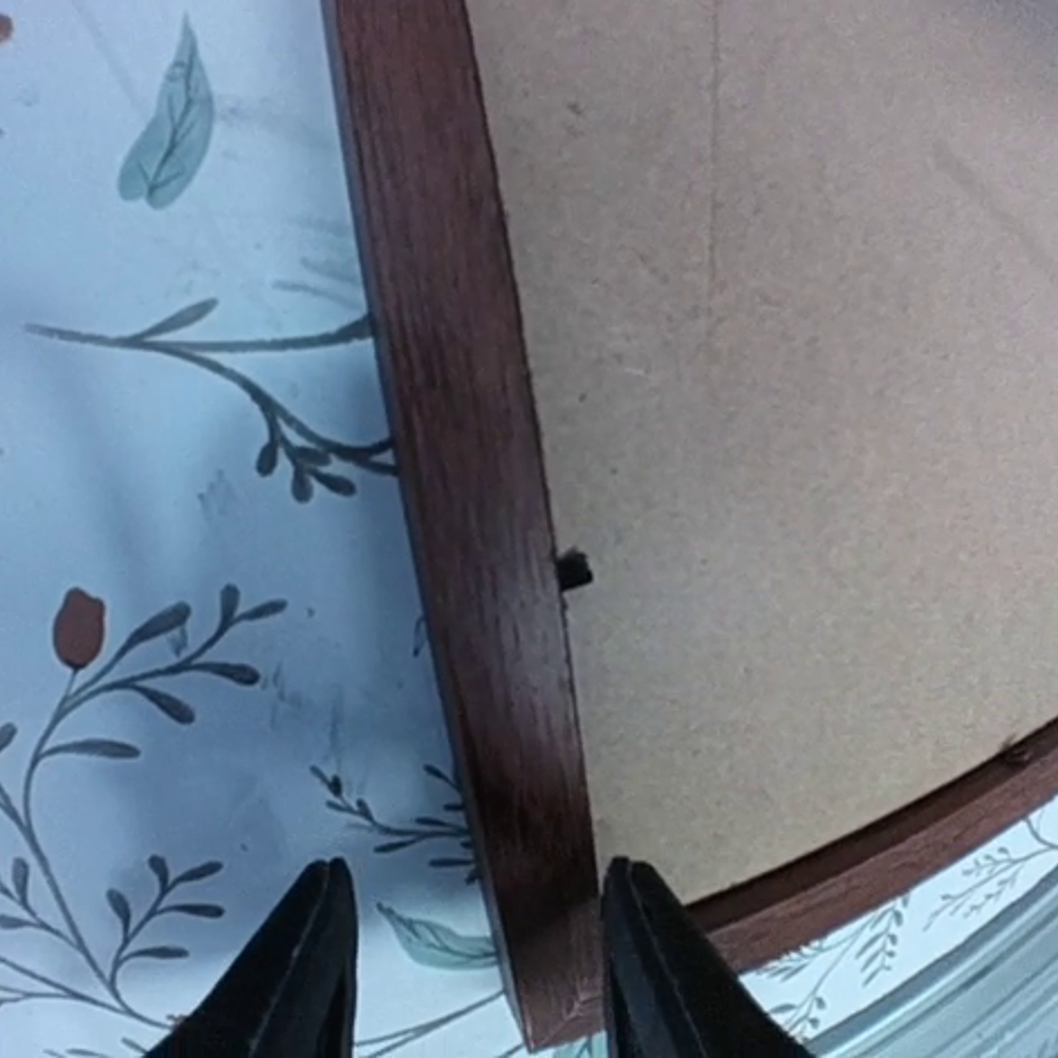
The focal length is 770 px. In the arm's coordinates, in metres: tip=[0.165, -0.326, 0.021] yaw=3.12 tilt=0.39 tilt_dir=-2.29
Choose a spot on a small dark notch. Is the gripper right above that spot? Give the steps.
Small dark notch: pixel (577, 574)
Going straight down, the gripper lands at: (472, 878)
Error right in the picture ≈ 0.017 m
Error up in the picture ≈ 0.041 m
Picture right, in the arm's axes = (cos(yaw), sin(yaw)) = (cos(3.12), sin(3.12)) = (-1.000, 0.022)
Picture up, in the arm's axes = (-sin(yaw), cos(yaw)) = (-0.022, -1.000)
Move = error right × picture right + error up × picture up = 0.017 × (-1.000, 0.022) + 0.041 × (-0.022, -1.000) = (-0.018, -0.041) m
Target = tip + move = (0.165, -0.326) + (-0.018, -0.041) = (0.147, -0.367) m
Distance to move = √((-0.018)² + (-0.041)²) = 0.045 m
Lined up (within 0.02 m)? 0.045 ≥ 0.02, so no
